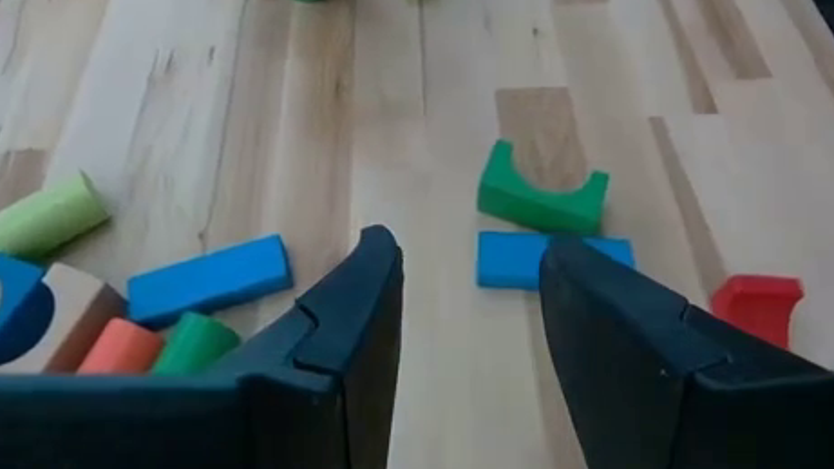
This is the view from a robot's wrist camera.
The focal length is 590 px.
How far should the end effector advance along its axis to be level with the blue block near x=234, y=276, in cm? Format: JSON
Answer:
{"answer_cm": 15.1}
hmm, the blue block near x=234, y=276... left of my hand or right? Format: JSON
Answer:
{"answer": "left"}
